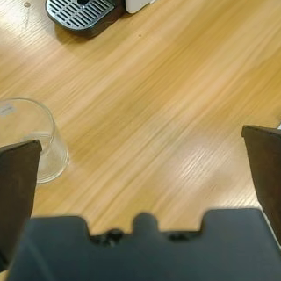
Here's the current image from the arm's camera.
Q1. Estimate the distance from the camera to pixel (x=26, y=62). (in cm) No need to be exact. Say it as you would aloud.
A1. Thirty-eight centimetres.

Q2. Could you check which is nearer to the camera, pixel (x=189, y=165) or the grate at (x=81, y=2)?
A2. Pixel (x=189, y=165).

Q3. Not the pixel distance, the real one: how far is pixel (x=26, y=62) from the grate at (x=81, y=2), in cm? No need to be exact. Say it as you would aloud.
A3. Twelve centimetres.

Q4. Pixel (x=76, y=85) is how far from the camera, in cm? No need to be exact. Say it as you would aloud.
A4. Thirty-seven centimetres.

Q5. How far is pixel (x=234, y=99) from me, looking through this camera, in cm? No need to be exact. Say it as you would aloud.
A5. Thirty-eight centimetres.

Q6. Determine the distance from pixel (x=17, y=26) to pixel (x=136, y=7). (in cm) No need to be exact. Say it as you would aloud.
A6. Eighteen centimetres.

Q7. Estimate depth: pixel (x=17, y=26). (in cm) No need to be exact. Say it as you would aloud.
A7. Forty centimetres.

Q8. What's the depth to pixel (x=182, y=76), in cm? No need to be exact. Say it as you would aloud.
A8. Thirty-nine centimetres.

